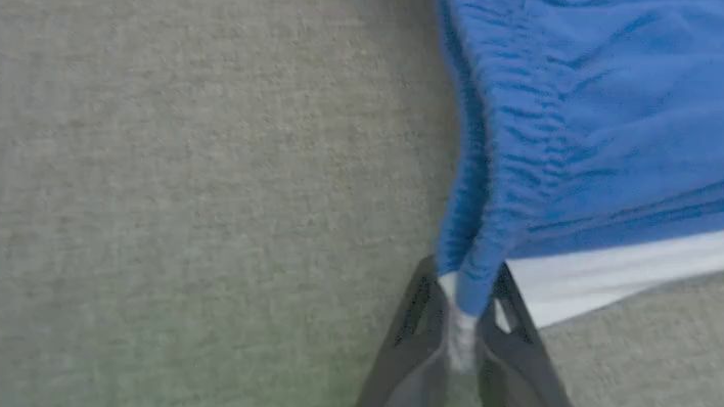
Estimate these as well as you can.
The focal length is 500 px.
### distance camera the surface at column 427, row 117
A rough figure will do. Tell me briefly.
It's 12 centimeters away.

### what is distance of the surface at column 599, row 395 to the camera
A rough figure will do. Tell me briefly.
Around 9 centimeters.

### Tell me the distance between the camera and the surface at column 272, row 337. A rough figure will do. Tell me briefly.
10 centimeters from the camera.

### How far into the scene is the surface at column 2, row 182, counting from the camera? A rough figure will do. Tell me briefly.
I'd say 11 centimeters.

